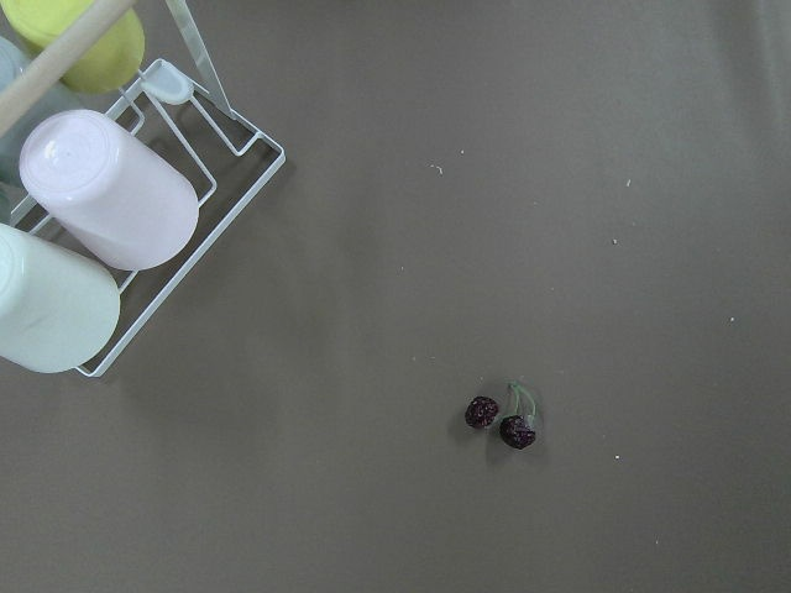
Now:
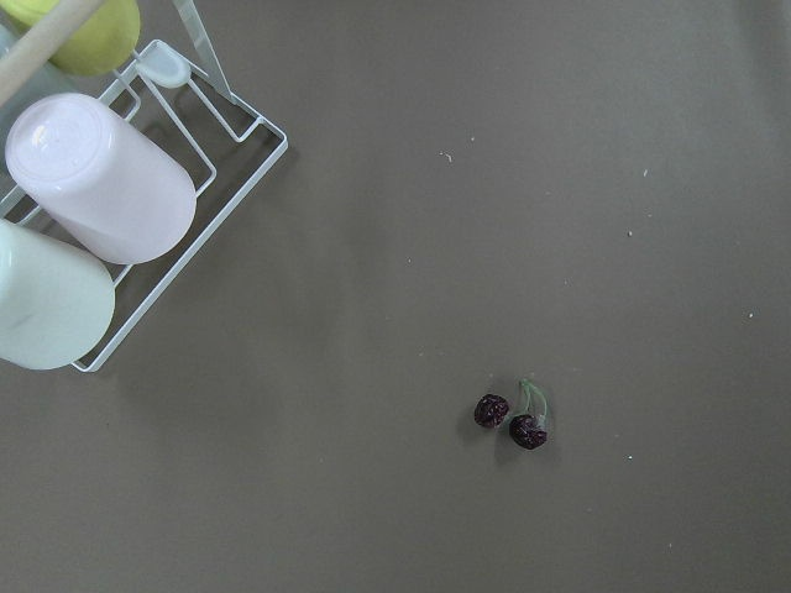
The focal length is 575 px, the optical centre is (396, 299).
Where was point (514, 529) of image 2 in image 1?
[505, 527]
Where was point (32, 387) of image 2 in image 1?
[39, 391]
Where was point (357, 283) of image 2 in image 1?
[352, 290]
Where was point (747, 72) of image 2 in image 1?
[725, 86]
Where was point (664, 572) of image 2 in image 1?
[651, 569]
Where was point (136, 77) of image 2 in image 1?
[141, 94]
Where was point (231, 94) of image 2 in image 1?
[231, 110]
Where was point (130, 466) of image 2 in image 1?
[133, 467]
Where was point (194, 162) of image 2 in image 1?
[195, 173]
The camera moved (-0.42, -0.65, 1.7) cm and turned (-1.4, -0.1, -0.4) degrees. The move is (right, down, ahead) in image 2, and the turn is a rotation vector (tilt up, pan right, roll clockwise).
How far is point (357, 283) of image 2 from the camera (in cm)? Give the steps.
Same point in image 1: (352, 290)
Lens distortion: small
With the camera's turn undone = (352, 290) rotated by (1.4, 0.1, 0.4) degrees = (353, 276)
Parallax in y = 276 - 283 = -7 px, too small to triangulate
Depth: about 44.1 cm
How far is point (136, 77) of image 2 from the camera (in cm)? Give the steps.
Same point in image 1: (141, 94)
Lens distortion: small
With the camera's turn undone = (141, 94) rotated by (1.4, 0.1, 0.4) degrees = (141, 76)
Parallax in x = 141 - 136 = 5 px, too small to triangulate
Depth: about 44.7 cm
